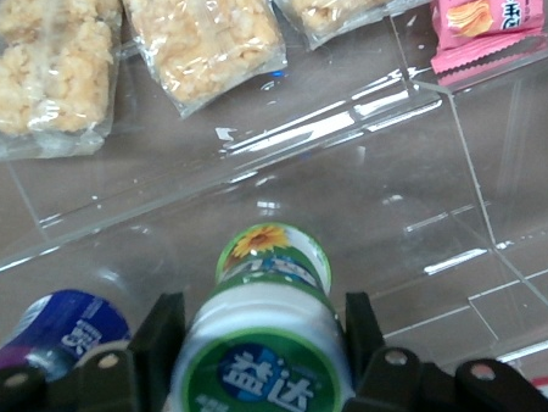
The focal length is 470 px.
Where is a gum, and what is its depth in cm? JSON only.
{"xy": [262, 345], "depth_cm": 13.0}
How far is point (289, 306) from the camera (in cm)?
13.6
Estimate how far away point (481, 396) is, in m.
0.092
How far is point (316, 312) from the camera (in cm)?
13.8
